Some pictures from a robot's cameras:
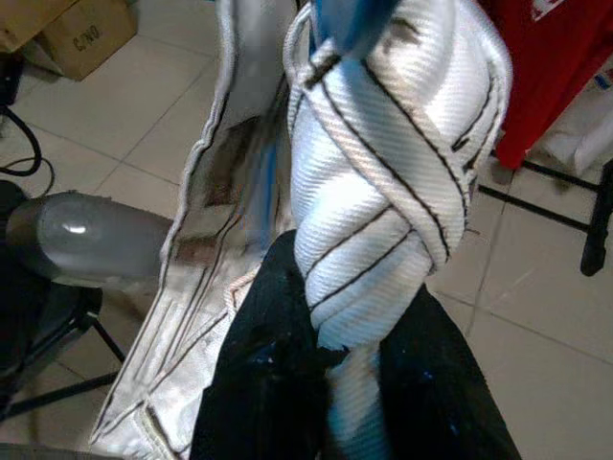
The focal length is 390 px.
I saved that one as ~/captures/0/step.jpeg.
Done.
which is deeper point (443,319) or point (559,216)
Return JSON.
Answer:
{"estimate": "point (559,216)"}
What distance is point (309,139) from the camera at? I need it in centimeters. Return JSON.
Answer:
{"estimate_cm": 6.0}
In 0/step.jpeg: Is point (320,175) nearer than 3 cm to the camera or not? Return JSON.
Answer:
{"estimate": false}
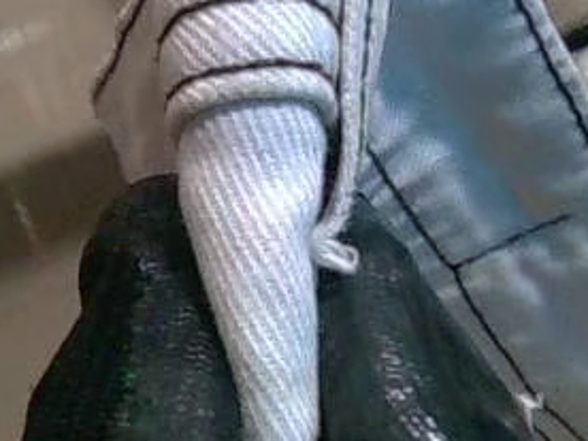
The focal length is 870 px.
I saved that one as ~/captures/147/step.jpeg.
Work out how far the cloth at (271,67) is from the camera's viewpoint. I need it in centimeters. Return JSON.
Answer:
{"estimate_cm": 6.7}
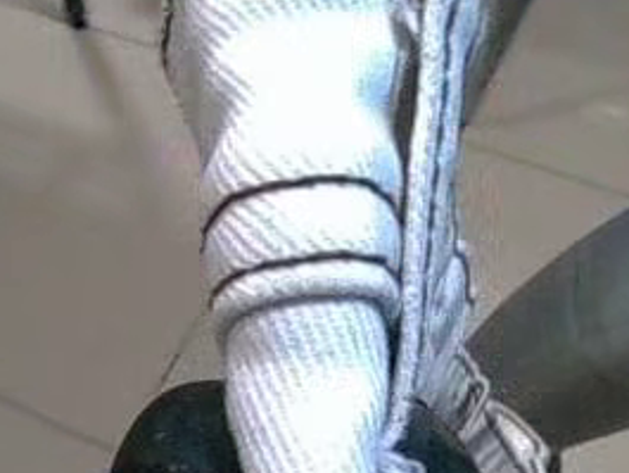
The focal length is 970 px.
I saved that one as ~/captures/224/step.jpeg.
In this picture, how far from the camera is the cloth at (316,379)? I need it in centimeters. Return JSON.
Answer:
{"estimate_cm": 6.6}
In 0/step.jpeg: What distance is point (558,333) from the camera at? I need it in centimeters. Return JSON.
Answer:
{"estimate_cm": 86.5}
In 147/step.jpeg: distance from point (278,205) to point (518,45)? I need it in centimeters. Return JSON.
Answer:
{"estimate_cm": 5.0}
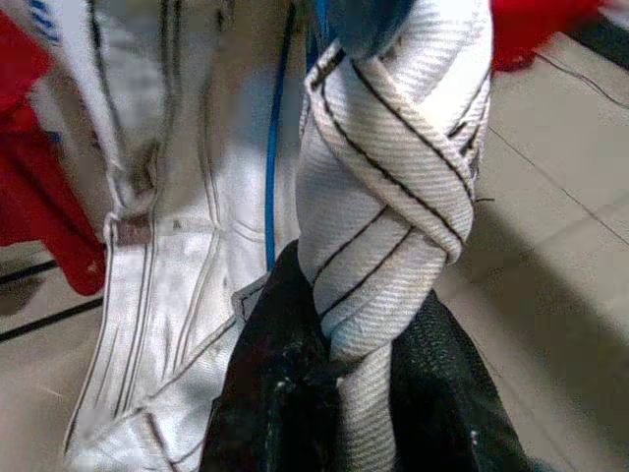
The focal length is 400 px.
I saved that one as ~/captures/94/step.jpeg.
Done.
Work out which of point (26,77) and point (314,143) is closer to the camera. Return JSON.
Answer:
{"estimate": "point (314,143)"}
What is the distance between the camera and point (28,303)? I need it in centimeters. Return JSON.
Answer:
{"estimate_cm": 85.1}
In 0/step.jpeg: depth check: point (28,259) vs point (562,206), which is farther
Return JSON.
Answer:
{"estimate": "point (562,206)"}
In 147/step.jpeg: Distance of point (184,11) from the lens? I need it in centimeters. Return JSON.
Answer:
{"estimate_cm": 6.9}
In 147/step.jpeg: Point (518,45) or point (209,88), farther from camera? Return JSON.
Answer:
{"estimate": "point (518,45)"}
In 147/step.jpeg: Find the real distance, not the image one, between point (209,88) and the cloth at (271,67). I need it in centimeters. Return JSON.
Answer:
{"estimate_cm": 0.5}
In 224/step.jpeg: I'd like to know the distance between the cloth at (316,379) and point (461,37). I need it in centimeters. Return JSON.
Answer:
{"estimate_cm": 3.4}
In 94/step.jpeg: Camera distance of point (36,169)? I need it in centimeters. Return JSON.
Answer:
{"estimate_cm": 48.1}
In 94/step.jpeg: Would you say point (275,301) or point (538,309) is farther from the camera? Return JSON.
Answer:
{"estimate": "point (538,309)"}
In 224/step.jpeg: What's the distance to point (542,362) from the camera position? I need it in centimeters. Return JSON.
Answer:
{"estimate_cm": 45.2}
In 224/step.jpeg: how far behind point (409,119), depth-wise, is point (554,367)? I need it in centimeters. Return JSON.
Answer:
{"estimate_cm": 36.5}
